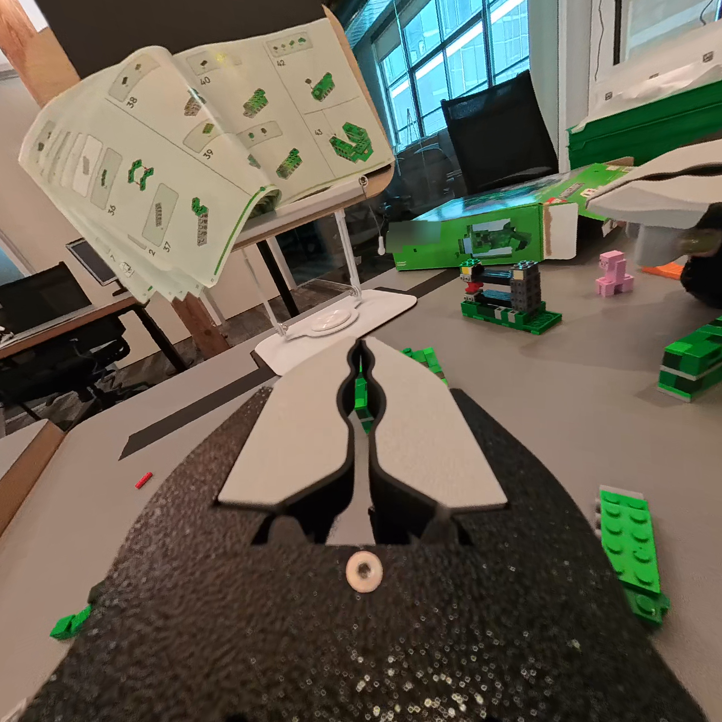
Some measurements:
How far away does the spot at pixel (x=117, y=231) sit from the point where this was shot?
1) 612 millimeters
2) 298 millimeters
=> 2) 298 millimeters
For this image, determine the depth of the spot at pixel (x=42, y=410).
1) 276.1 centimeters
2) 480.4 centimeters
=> 1) 276.1 centimeters
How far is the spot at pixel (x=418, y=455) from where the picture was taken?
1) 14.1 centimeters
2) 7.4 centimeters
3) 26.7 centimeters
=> 2) 7.4 centimeters
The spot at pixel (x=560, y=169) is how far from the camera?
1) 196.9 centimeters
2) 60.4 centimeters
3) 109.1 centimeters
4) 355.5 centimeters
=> 4) 355.5 centimeters
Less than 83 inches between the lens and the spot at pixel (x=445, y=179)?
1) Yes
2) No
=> 2) No
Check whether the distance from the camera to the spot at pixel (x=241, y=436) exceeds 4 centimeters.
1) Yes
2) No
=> 1) Yes
